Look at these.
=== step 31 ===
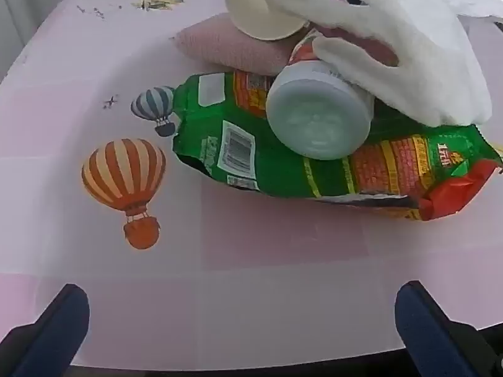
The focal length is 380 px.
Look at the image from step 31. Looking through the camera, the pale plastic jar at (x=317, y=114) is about 0.222m away.
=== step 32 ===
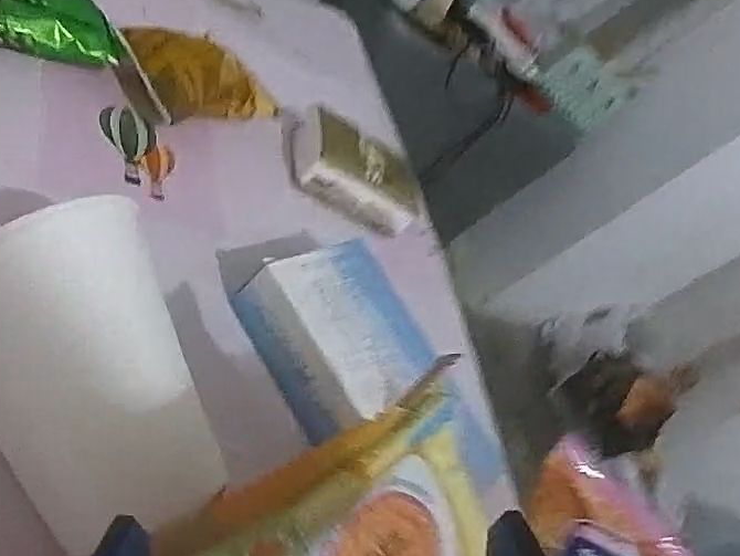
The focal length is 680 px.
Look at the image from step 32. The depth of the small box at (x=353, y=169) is 0.371m.
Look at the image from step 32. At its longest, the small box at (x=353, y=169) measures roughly 0.099m.
